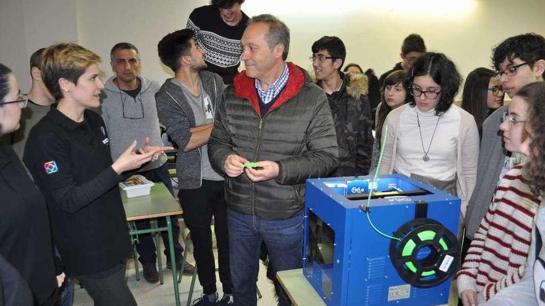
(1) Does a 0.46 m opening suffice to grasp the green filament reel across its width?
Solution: Yes
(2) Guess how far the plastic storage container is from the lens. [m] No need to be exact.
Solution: 2.8 m
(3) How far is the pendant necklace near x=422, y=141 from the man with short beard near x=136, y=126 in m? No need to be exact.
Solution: 1.7 m
